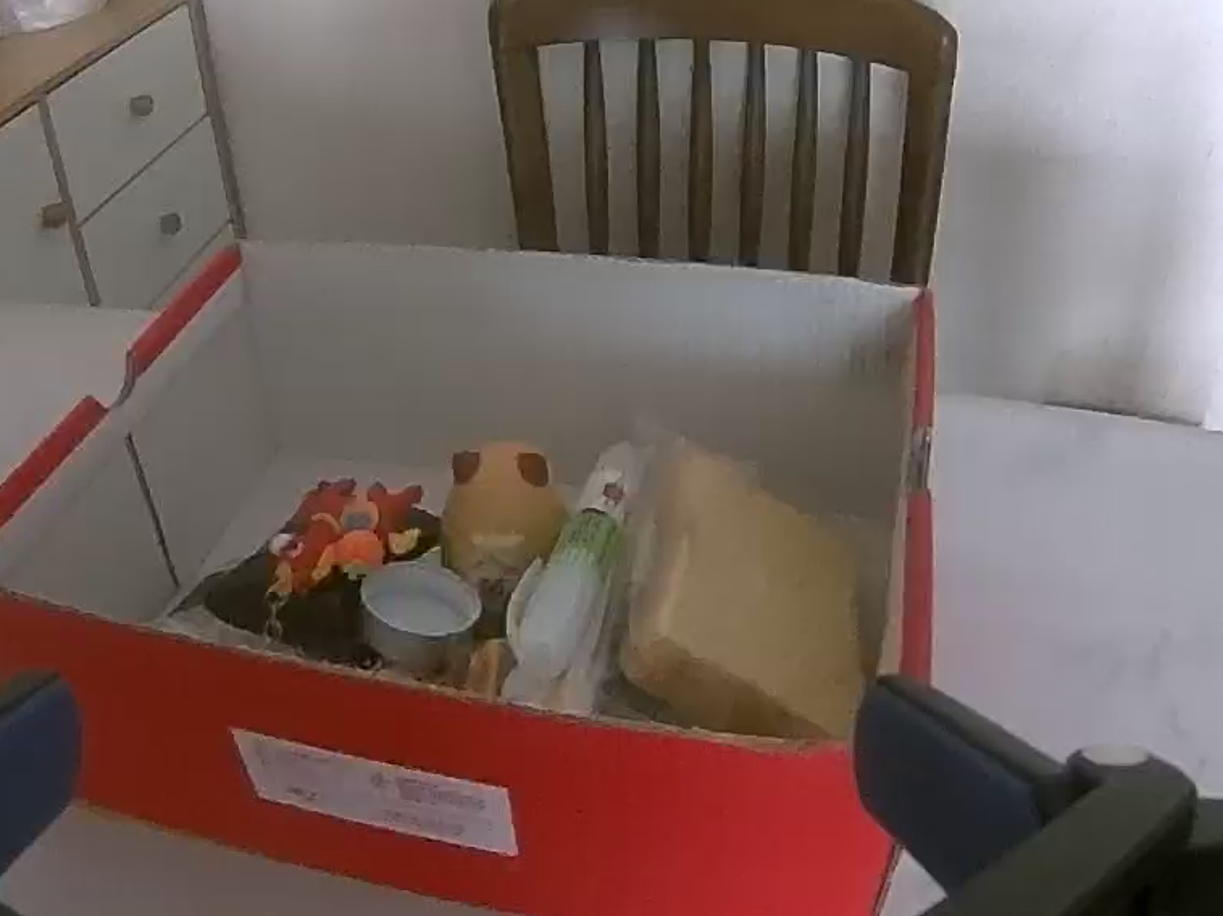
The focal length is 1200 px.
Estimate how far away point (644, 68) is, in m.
1.143
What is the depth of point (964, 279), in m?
1.185
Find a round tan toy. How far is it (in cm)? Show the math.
Position in the image: (502, 513)
Opposite edges: (489, 605), (518, 443)
Size in pixels = sqrt((518 - 489)**2 + (605 - 443)**2) = 165 px
Actual size ~ 5.5 cm
Depth = focal length * actual size / size in pixels = 1200 * 5.5 / 165 = 40.0 cm
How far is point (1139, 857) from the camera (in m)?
0.071
